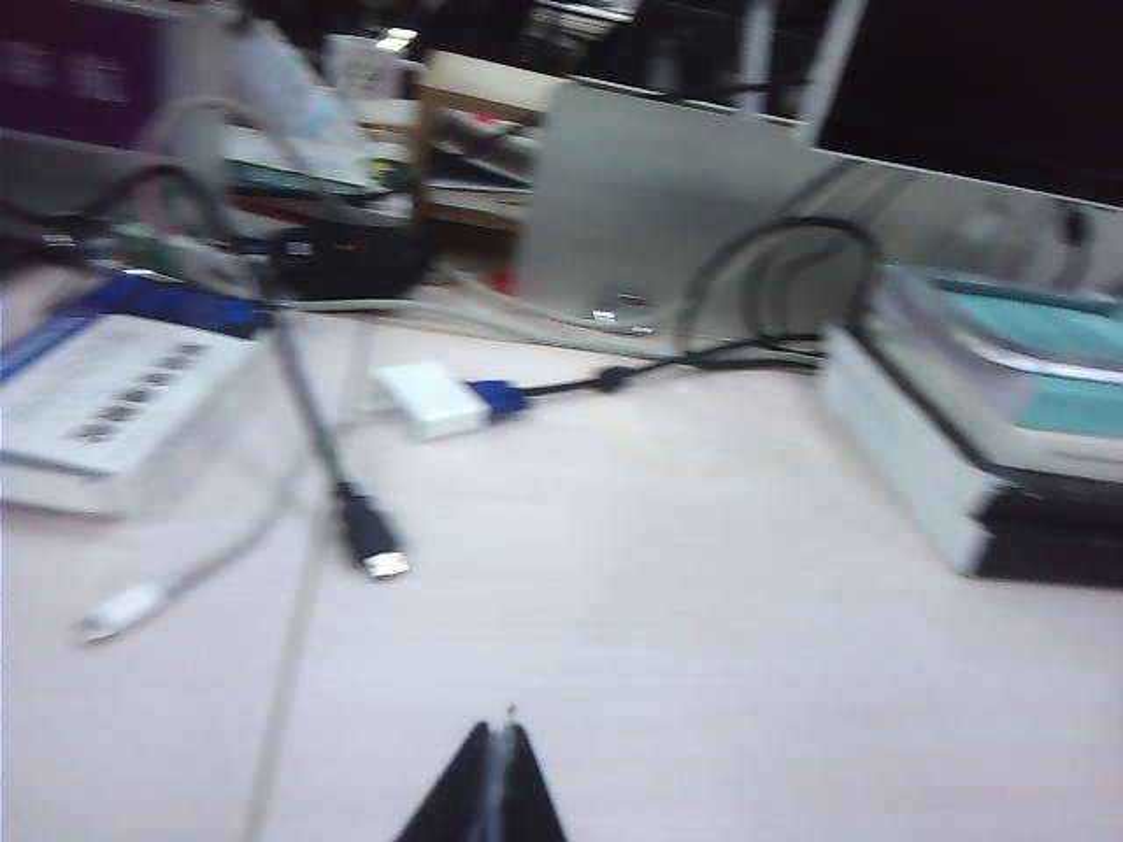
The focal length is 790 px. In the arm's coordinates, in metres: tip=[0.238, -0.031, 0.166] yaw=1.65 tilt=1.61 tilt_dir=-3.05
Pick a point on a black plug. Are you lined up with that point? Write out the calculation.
Black plug: pixel (372, 535)
Where the gripper would land, going straight down: below the image
Error right in the image ≈ -0.058 m
Error up in the image ≈ 0.206 m
Image right, in the arm's axes = (cos(yaw), sin(yaw)) = (cos(1.65), sin(1.65)) = (-0.079, 0.997)
Image up, in the arm's axes = (-sin(yaw), cos(yaw)) = (-0.997, -0.079)
Move = error right × image right + error up × image up = -0.058 × (-0.079, 0.997) + 0.206 × (-0.997, -0.079) = (-0.201, -0.074) m
Goal = tip + move = (0.238, -0.031) + (-0.201, -0.074) = (0.037, -0.105) m
Distance to move = √((-0.201)² + (-0.074)²) = 0.214 m
Lined up (within 0.02 m)? 0.214 ≥ 0.02, so no
